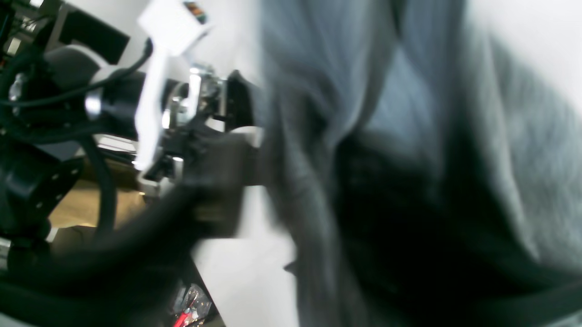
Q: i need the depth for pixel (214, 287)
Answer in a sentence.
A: By my estimate, pixel (214, 287) is 0.281 metres from the camera.
